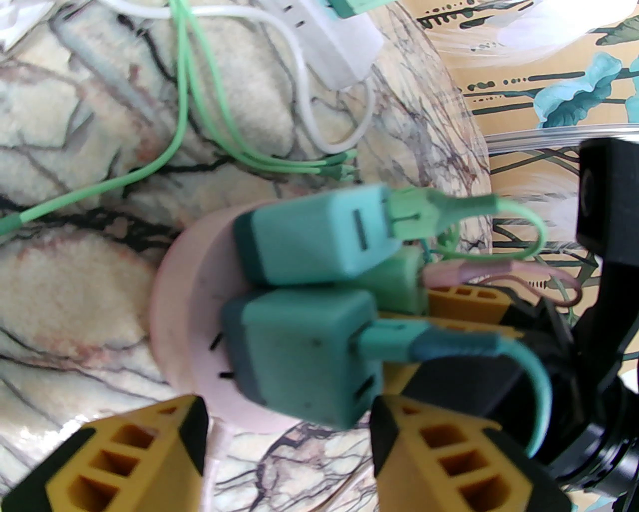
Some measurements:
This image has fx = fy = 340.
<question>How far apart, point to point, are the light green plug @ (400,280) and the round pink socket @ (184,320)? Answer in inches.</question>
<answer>3.0 inches</answer>
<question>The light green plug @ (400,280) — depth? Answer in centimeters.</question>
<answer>11.6 centimeters</answer>
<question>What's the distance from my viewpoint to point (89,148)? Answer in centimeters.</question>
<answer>10.6 centimeters</answer>
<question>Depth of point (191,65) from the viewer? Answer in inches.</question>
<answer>5.1 inches</answer>
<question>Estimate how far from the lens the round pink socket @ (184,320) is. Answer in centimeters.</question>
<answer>10.7 centimeters</answer>
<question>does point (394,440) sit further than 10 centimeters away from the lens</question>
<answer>no</answer>
